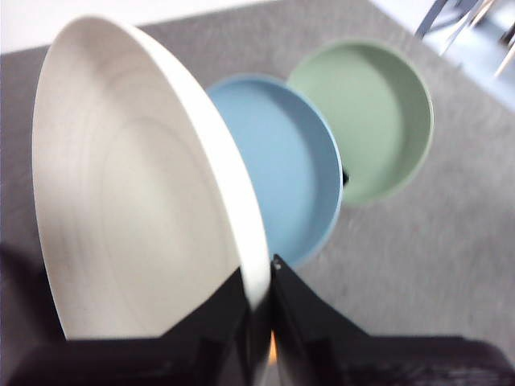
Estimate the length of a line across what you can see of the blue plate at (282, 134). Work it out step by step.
Real size ≈ 17.0 cm
Edges: (255, 75), (321, 246)
Size in the image = √((321 − 255)² + (246 − 75)²) = 183 px
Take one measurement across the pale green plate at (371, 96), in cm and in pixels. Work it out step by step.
Real size ≈ 18.1 cm
Edges: (337, 43), (404, 184)
Size in the image = √((404 − 337)² + (184 − 43)²) = 156 px
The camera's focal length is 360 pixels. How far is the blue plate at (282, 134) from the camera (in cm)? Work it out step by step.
Distance from the camera = focal length × real size / size in the image = 360 × 17.0 / 183 = 33.4 cm
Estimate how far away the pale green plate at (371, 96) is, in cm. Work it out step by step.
Distance from the camera = focal length × real size / size in the image = 360 × 18.1 / 156 = 41.8 cm
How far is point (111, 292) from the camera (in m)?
0.22
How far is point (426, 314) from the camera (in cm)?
44.7
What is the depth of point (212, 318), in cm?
8.6
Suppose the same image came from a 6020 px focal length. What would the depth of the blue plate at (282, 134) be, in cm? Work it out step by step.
Distance from the camera = focal length × real size / size in the image = 6020 × 17.0 / 183 = 559.2 cm
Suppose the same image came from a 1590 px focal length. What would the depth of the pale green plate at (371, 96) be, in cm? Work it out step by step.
Distance from the camera = focal length × real size / size in the image = 1590 × 18.1 / 156 = 184.5 cm
